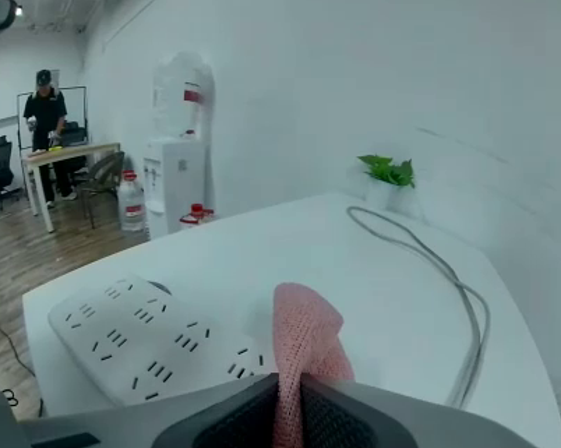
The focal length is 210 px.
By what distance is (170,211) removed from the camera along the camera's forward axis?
122.5 centimetres

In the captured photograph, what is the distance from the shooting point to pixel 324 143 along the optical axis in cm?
86.6

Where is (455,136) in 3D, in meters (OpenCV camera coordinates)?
(0.577, -0.329, 0.584)

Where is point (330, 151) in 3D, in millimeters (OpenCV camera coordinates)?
(198, -303, 861)

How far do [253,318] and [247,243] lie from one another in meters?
0.155

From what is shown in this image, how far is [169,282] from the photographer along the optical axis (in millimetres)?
217

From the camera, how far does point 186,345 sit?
11.8cm

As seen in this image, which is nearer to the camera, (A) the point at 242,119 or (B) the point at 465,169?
(B) the point at 465,169

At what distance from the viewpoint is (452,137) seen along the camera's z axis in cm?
59.1

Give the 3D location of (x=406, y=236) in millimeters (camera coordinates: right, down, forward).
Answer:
(334, 23, 508)

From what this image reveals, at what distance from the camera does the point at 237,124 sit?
110.9cm

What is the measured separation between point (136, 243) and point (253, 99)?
4.971ft

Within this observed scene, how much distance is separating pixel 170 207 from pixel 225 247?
42.80 inches

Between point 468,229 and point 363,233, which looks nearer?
point 363,233

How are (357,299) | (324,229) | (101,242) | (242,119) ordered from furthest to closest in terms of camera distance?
(101,242), (242,119), (324,229), (357,299)

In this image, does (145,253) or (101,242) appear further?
(101,242)

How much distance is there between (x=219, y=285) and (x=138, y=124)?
2.250 metres

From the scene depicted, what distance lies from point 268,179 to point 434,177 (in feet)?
2.394

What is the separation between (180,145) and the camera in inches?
45.38

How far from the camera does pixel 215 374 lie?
0.102m

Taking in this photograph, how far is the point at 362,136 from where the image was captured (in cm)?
77.3

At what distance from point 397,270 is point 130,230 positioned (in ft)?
7.473

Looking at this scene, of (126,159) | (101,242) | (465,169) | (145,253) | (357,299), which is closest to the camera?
(357,299)
